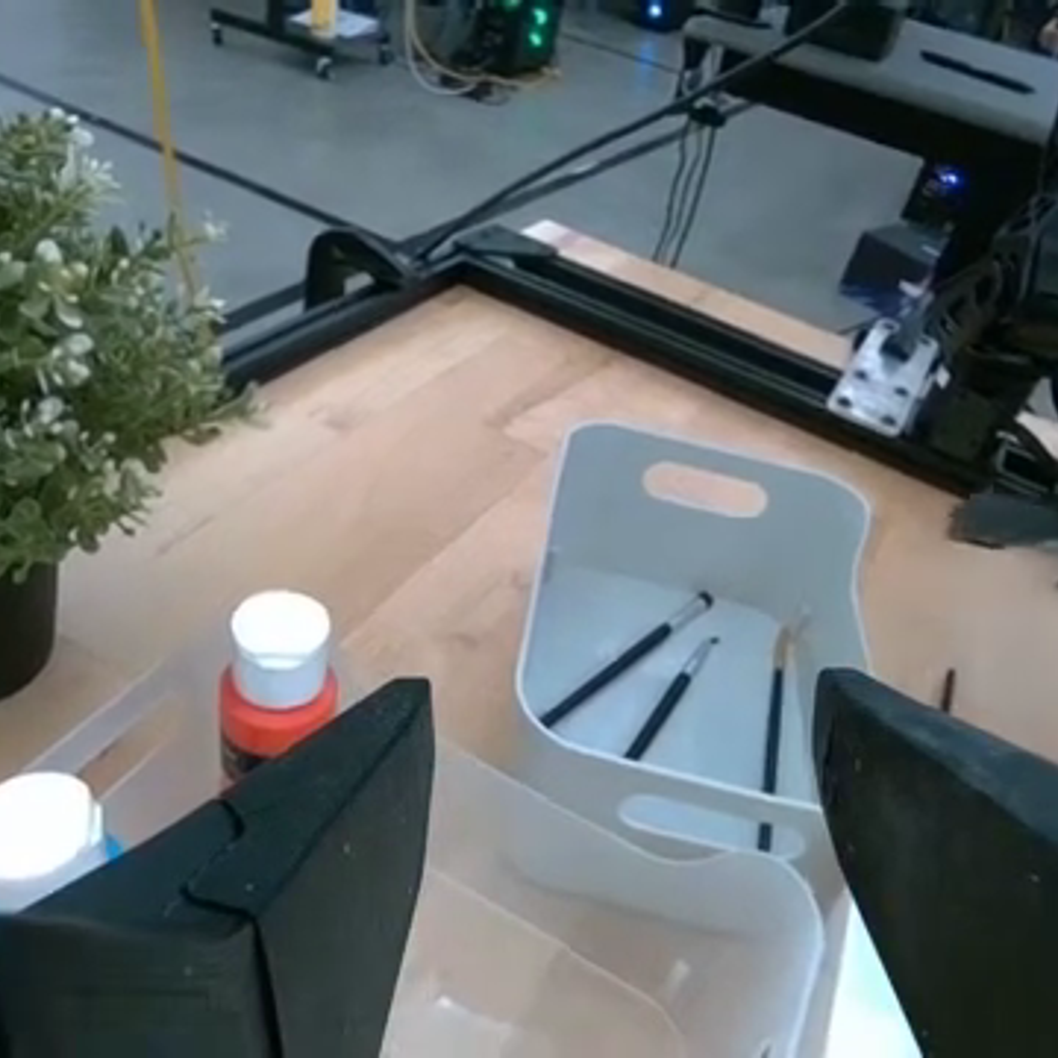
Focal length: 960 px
width (the white cap at x=277, y=621) ... 2.4 centimetres
the white cap at x=277, y=621 observed depth ... 26.6 centimetres
